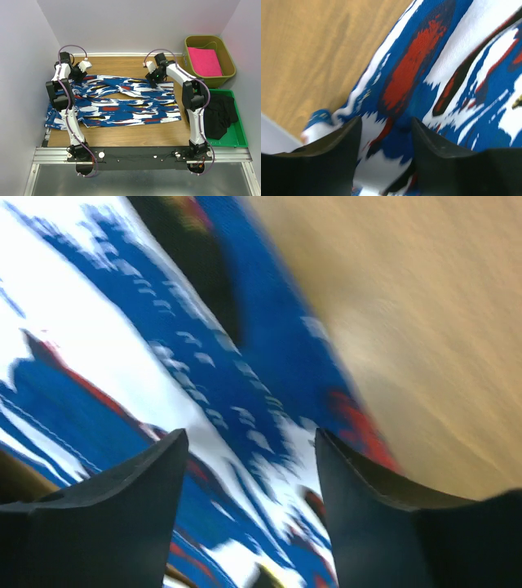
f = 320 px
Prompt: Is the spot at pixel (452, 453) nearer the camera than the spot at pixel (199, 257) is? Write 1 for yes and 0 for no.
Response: 0

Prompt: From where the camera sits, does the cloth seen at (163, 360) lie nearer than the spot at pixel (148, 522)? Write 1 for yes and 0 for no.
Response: 0

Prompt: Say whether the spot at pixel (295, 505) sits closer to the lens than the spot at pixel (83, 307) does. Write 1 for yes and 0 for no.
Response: 0

